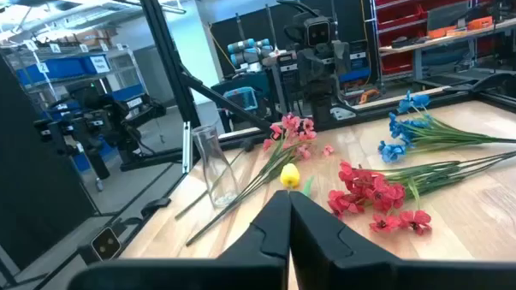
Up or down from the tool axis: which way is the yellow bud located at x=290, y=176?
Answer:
down
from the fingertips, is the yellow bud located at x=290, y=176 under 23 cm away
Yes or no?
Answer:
no
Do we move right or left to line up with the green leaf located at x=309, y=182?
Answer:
right
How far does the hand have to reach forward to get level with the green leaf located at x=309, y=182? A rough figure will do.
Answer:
32 cm
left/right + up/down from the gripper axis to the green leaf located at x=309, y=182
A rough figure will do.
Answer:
6 cm right, 15 cm down
